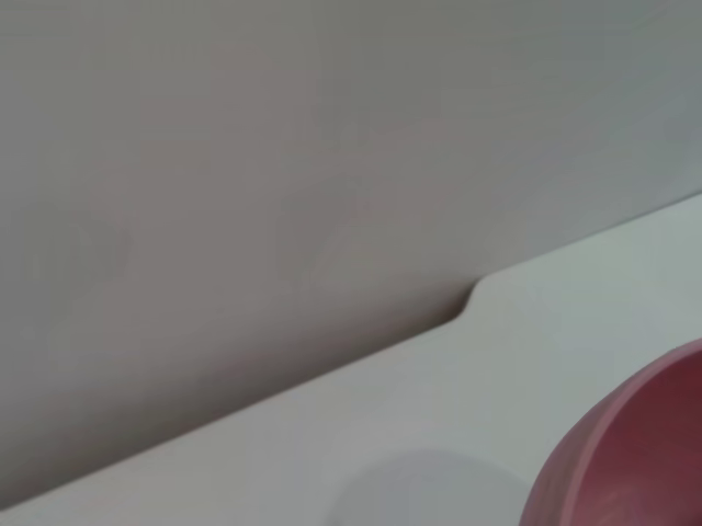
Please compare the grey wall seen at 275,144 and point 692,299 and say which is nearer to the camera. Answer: grey wall seen at 275,144
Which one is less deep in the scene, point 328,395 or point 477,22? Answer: point 477,22
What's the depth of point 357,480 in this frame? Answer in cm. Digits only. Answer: 33.6
